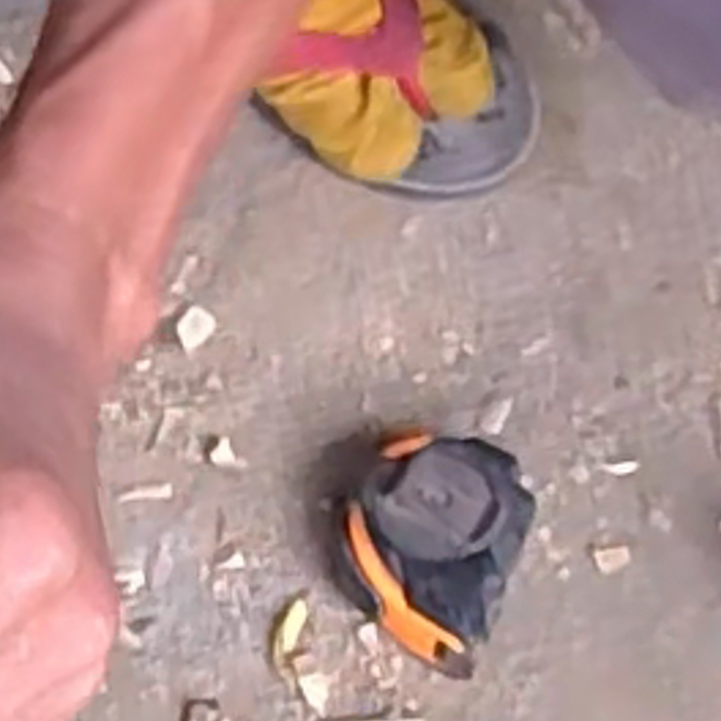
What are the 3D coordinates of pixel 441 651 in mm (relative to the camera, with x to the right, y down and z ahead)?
(25, 91, 493)

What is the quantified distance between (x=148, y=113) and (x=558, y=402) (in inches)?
12.00

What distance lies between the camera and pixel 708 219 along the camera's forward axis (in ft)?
2.044

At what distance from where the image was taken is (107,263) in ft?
0.960

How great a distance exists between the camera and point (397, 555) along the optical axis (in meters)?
0.498

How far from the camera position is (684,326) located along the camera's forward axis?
23.34 inches

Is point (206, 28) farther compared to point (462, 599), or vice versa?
point (462, 599)

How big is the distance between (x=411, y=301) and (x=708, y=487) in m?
0.127

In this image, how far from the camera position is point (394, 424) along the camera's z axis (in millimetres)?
566

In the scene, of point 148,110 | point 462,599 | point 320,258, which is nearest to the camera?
point 148,110

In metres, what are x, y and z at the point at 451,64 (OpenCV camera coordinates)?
(0.035, -0.115, 0.622)

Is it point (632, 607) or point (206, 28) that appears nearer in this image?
point (206, 28)

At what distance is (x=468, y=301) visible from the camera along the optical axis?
596 millimetres

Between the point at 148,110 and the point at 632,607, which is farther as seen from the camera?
the point at 632,607

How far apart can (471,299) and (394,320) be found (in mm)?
31

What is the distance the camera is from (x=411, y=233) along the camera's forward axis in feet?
1.985

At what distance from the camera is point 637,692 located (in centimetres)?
51.2

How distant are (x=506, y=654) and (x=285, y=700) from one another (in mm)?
75

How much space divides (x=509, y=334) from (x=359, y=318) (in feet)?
0.183

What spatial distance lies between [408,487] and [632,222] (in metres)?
0.166

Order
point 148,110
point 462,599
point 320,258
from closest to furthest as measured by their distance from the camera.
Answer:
point 148,110
point 462,599
point 320,258

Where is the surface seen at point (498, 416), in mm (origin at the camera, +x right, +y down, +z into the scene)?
(49, 20, 568)

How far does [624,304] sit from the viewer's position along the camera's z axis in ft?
1.953
